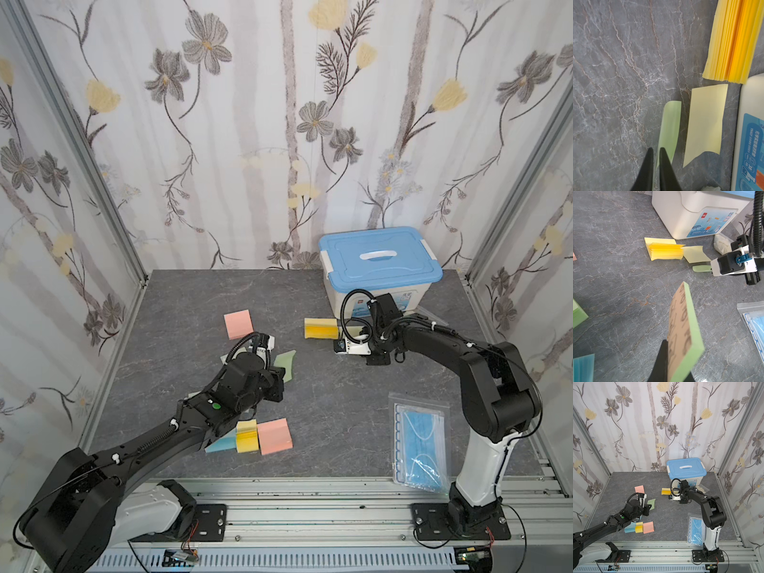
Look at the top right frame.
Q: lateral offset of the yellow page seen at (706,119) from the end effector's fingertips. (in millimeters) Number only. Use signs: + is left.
-74
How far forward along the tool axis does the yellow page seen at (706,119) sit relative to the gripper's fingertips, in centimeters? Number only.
6.3
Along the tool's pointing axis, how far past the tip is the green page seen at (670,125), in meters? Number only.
0.041
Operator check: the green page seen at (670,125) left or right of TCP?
right
